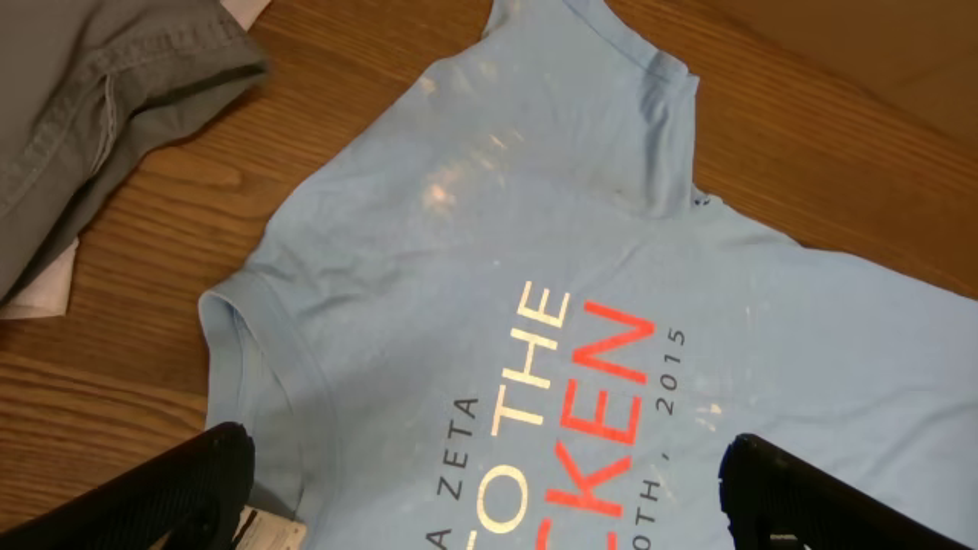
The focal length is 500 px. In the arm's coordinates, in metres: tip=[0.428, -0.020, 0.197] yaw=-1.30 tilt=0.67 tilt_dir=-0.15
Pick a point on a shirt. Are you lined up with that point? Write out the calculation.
Shirt: at (511, 326)
Where the gripper would land, going straight down: (378, 381)
Error right in the image ≈ 0.081 m
Error up in the image ≈ 0.034 m
Image right, in the arm's axes = (cos(yaw), sin(yaw)) = (cos(-1.30), sin(-1.30)) = (0.267, -0.964)
Image up, in the arm's axes = (-sin(yaw), cos(yaw)) = (0.964, 0.267)
Move = error right × image right + error up × image up = 0.081 × (0.267, -0.964) + 0.034 × (0.964, 0.267) = (0.054, -0.069) m
Goal = tip + move = (0.428, -0.020) + (0.054, -0.069) = (0.482, -0.089) m
Length of the move = √(0.054² + (-0.069)²) = 0.088 m
Lined up (within 0.02 m)? 0.088 ≥ 0.02, so no
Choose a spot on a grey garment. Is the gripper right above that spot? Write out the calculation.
Grey garment: at (124, 69)
Where the gripper would land, going straight down: (378, 381)
Error right in the image ≈ -0.120 m
Error up in the image ≈ 0.136 m
Image right, in the arm's axes = (cos(yaw), sin(yaw)) = (cos(-1.30), sin(-1.30)) = (0.267, -0.964)
Image up, in the arm's axes = (-sin(yaw), cos(yaw)) = (0.964, 0.267)
Move = error right × image right + error up × image up = -0.120 × (0.267, -0.964) + 0.136 × (0.964, 0.267) = (0.099, 0.152) m
Goal = tip + move = (0.428, -0.020) + (0.099, 0.152) = (0.527, 0.132) m
Length of the move = √(0.099² + 0.152²) = 0.181 m
Lined up (within 0.02 m)? 0.181 ≥ 0.02, so no
